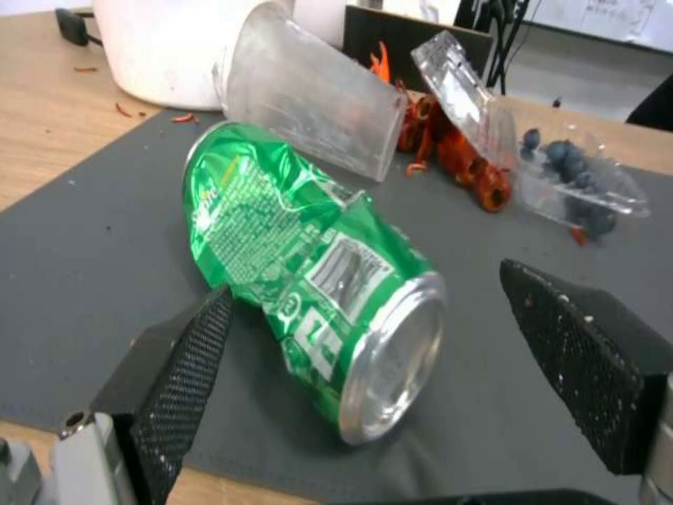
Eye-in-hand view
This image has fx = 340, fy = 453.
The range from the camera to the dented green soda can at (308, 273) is 5.0 in.
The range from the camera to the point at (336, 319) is 4.5 in.
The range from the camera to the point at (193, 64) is 12.3 in.
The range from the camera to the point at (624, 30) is 80.0 in.
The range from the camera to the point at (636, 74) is 89.9 in.
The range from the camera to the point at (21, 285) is 6.3 in.
